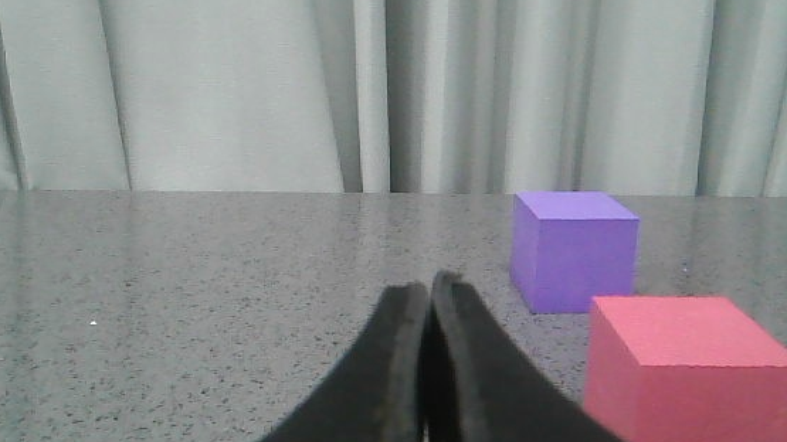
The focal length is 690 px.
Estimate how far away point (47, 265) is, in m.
0.473
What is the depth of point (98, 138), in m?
0.643
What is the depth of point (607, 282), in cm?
41.7
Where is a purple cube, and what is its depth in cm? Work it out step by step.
Position in the image: (575, 238)
Edges: (512, 252), (635, 252)
Apparent span = 635 - 512 = 123 px
Actual span ≈ 7.9 cm
Distance from the camera = focal length · actual span / apparent span = 690 · 7.9 / 123 = 44.3 cm
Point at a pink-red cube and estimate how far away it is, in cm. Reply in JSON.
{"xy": [688, 380], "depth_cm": 24.4}
